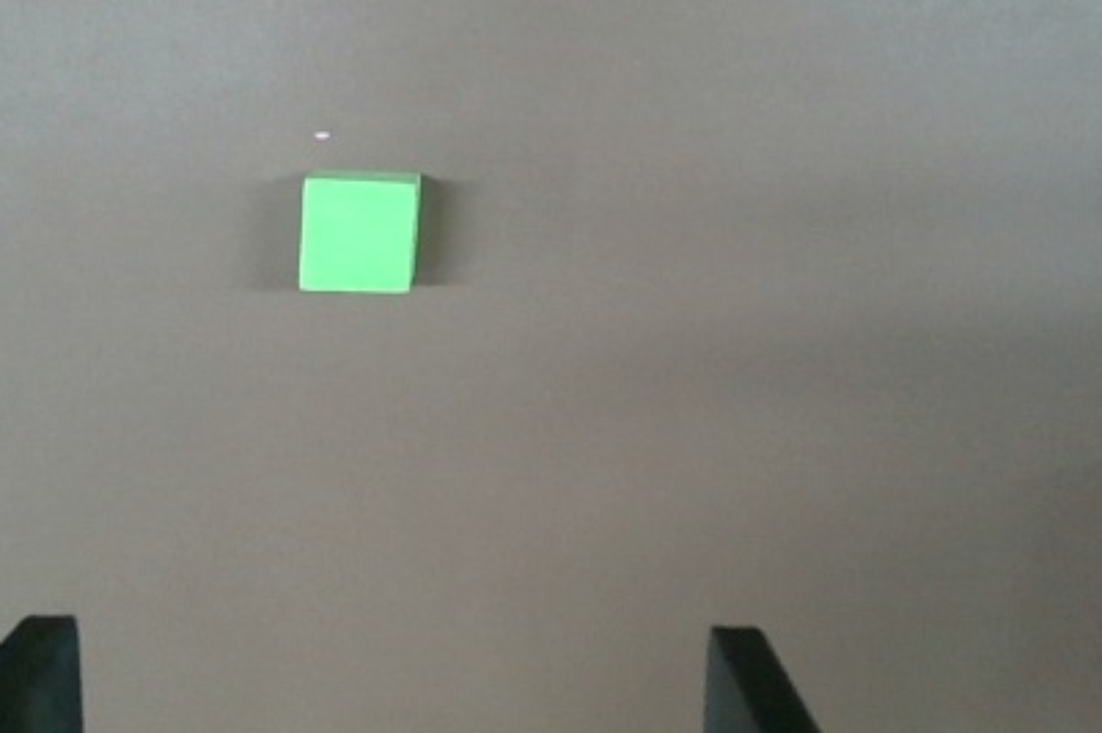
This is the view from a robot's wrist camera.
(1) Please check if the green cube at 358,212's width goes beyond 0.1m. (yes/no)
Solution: No.
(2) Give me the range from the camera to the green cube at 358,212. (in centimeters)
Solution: Approx. 56.7cm.
